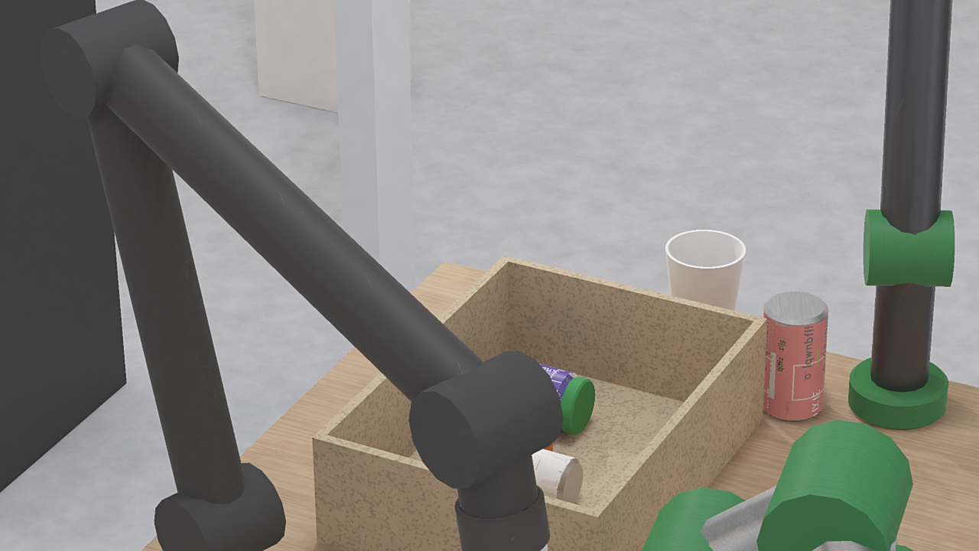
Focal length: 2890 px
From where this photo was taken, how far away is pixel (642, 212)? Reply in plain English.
About 17.2ft.
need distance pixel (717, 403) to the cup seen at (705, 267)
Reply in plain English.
My estimate is 0.8ft.
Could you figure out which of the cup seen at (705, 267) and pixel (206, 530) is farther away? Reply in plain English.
The more distant is the cup seen at (705, 267).
